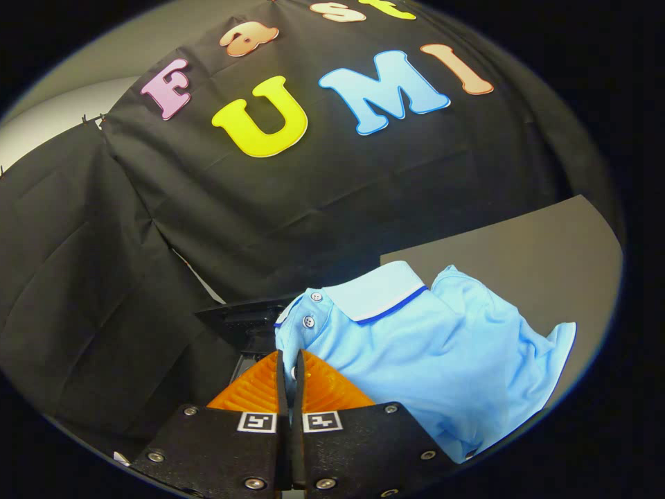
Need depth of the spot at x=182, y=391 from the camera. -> That's 59.3 centimetres.
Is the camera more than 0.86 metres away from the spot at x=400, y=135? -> Nope
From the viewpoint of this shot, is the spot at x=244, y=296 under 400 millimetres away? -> Nope
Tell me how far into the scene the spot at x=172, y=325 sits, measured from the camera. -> 68.2 centimetres, roughly.
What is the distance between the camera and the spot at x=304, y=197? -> The spot at x=304, y=197 sits about 81.1 centimetres away.
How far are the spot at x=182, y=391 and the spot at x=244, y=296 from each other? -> My estimate is 59.2 centimetres.
